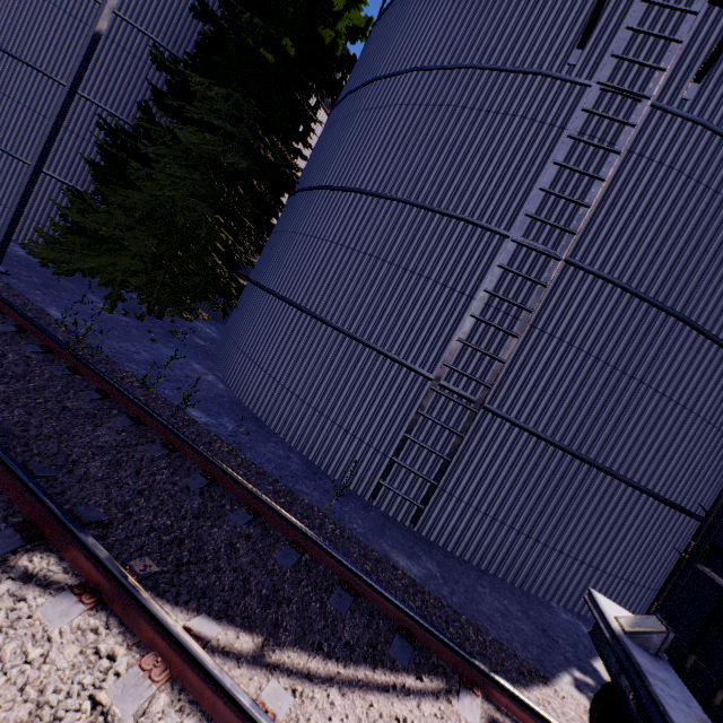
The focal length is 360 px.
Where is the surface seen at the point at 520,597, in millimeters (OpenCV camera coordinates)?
(2919, 4332, 6648)

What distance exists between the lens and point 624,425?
677 cm

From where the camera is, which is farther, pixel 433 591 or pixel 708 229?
pixel 708 229

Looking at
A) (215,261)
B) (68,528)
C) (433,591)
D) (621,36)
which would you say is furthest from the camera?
(215,261)

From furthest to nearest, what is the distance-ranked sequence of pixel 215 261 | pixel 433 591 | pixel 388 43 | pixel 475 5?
pixel 215 261
pixel 388 43
pixel 475 5
pixel 433 591

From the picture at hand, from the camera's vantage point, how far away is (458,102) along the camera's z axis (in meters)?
7.65

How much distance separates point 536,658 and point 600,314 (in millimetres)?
5618

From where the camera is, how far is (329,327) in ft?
26.8

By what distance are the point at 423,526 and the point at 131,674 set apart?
552cm

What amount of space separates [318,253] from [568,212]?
539 cm

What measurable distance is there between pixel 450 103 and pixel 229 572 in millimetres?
9255

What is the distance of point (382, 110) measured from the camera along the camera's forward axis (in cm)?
889

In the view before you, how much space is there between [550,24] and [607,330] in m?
6.10

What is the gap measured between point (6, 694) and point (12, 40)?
1988 centimetres

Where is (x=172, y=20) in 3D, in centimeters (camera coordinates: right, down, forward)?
(-704, -1268, 1345)

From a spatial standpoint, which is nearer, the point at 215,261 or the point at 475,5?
the point at 475,5

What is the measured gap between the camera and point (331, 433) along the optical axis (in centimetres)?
770

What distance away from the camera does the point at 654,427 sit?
6.87m

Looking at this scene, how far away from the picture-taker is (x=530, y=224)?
270 inches

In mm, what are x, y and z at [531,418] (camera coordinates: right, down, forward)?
(3187, 1070, 6777)

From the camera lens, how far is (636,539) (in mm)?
7223

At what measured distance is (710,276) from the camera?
6.57 meters

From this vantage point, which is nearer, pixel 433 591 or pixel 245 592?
pixel 245 592
